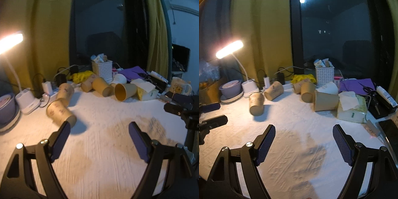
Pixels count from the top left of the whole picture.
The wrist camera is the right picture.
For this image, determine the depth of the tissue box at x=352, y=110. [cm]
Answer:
24.0
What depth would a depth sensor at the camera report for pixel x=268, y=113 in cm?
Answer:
35.3
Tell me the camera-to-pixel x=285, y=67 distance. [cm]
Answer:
54.7
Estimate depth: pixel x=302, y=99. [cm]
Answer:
39.6
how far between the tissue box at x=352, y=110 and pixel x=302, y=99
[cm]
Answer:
21.1
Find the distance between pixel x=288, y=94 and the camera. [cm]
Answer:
49.4
